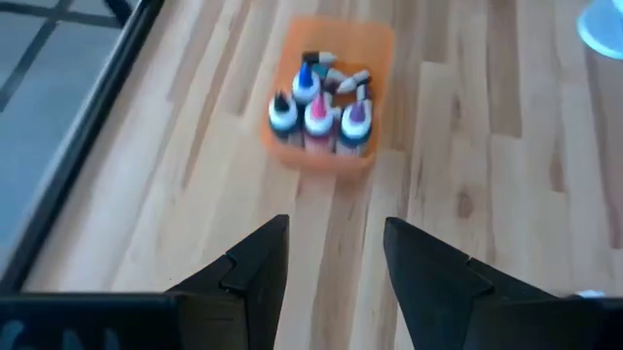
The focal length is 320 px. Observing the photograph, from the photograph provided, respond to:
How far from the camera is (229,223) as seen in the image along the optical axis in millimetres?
370

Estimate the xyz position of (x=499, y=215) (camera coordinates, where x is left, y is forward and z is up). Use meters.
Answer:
(-0.215, 0.361, -0.043)

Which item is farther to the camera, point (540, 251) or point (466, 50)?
point (466, 50)

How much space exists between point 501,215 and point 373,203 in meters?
0.148

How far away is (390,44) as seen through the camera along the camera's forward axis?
45.2 centimetres

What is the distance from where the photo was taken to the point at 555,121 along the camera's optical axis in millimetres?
400

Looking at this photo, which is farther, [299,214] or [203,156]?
[203,156]

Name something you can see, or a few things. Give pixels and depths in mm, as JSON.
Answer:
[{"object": "orange tray", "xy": [375, 44], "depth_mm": 454}]

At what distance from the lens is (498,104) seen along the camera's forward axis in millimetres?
412

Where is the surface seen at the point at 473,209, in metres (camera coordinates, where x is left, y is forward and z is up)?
(-0.186, 0.365, -0.037)

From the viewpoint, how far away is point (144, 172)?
39.6 centimetres

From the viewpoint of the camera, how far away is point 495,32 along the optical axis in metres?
0.454

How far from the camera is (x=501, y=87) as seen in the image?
0.421 meters

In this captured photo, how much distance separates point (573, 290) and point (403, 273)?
0.358 metres

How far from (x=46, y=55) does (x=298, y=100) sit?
72.21 inches

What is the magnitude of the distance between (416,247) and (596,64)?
52.9cm

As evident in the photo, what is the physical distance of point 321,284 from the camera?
343 millimetres

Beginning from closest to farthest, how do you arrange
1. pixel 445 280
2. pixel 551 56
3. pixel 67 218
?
pixel 445 280 → pixel 67 218 → pixel 551 56
